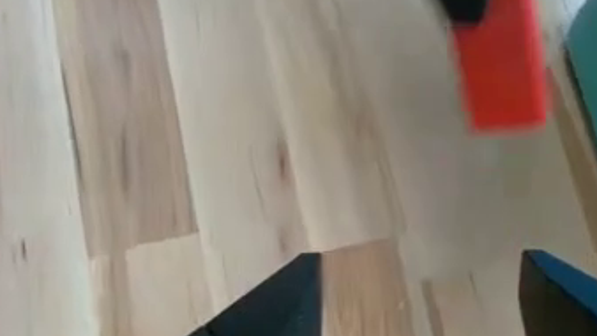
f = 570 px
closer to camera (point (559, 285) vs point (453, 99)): point (559, 285)
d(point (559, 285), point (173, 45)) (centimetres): 22.2
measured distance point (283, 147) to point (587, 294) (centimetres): 19.1
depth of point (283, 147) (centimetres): 26.3
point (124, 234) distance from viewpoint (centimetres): 24.5
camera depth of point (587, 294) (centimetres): 8.0
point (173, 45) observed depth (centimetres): 27.0
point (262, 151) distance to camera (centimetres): 26.1
